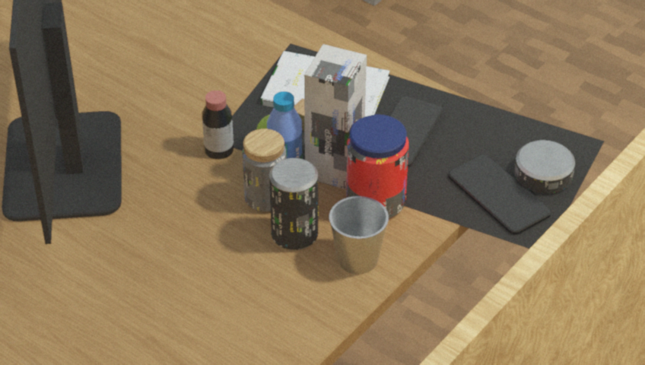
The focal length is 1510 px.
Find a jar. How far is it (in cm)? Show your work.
Position in the image: (378, 161)
Edge pixels: (376, 200), (378, 115)
Apparent span = sqrt((378 - 376)^2 + (200 - 115)^2) = 85 px
Real span ≈ 11.9 cm
Distance = focal length * real span / apparent span = 1510 * 11.9 / 85 = 211.4 cm
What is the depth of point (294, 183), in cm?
203.3
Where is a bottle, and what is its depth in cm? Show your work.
Position in the image: (217, 126)
Edge pixels: (202, 126), (232, 124)
Apparent span = sqrt((232 - 202)^2 + (126 - 124)^2) = 30 px
Real span ≈ 4.3 cm
Distance = focal length * real span / apparent span = 1510 * 4.3 / 30 = 216.4 cm
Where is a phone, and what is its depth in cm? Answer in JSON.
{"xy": [499, 194], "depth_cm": 218.0}
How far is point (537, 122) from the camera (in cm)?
230.4
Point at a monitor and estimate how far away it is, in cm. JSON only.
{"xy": [41, 108], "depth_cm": 195.9}
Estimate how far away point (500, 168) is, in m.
2.219
